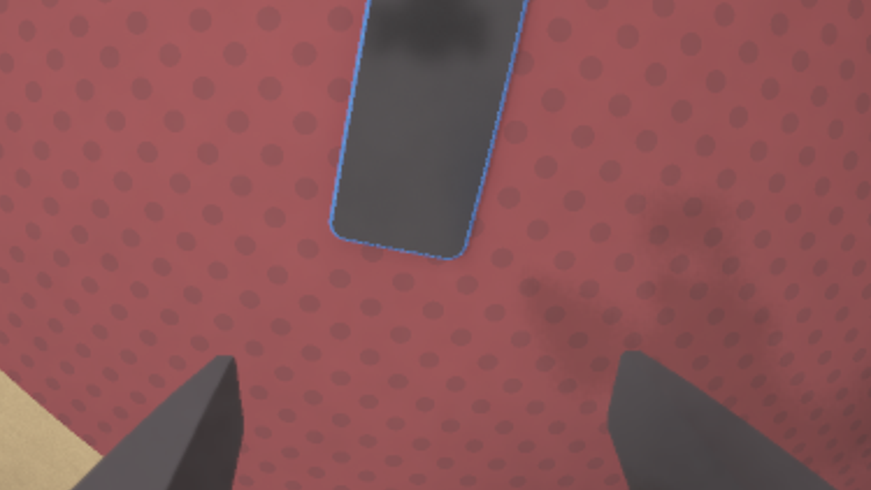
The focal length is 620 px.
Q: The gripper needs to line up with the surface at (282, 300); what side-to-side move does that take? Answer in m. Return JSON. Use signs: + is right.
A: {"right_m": -0.063}
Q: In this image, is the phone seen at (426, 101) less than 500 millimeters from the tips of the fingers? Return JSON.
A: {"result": true}
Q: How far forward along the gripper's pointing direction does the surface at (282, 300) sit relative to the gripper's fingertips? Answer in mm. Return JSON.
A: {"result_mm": 227}
